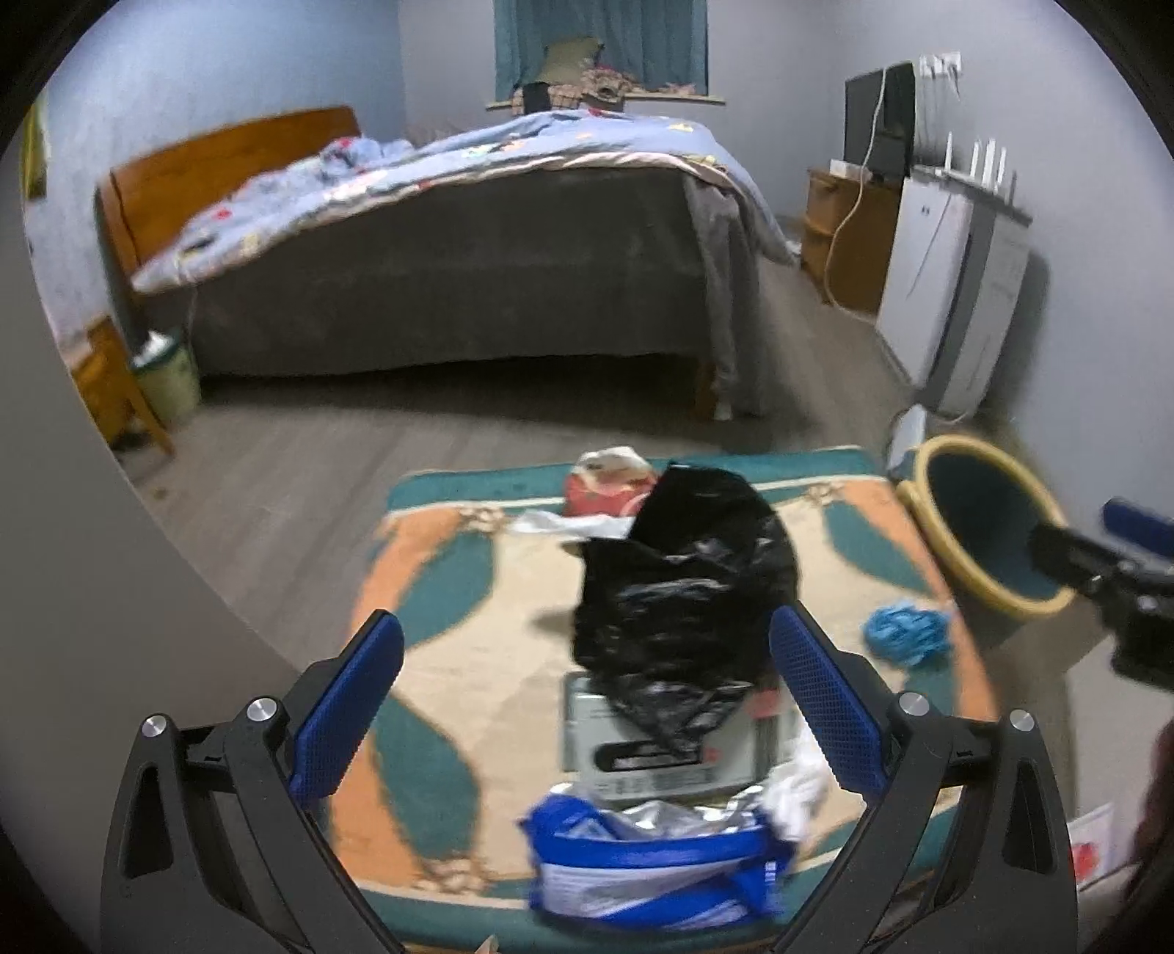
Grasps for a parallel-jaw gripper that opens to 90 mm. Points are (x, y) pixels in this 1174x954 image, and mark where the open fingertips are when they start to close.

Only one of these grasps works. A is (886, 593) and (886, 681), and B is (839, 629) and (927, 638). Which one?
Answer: A

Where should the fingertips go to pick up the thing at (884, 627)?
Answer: [[885, 677], [897, 596]]

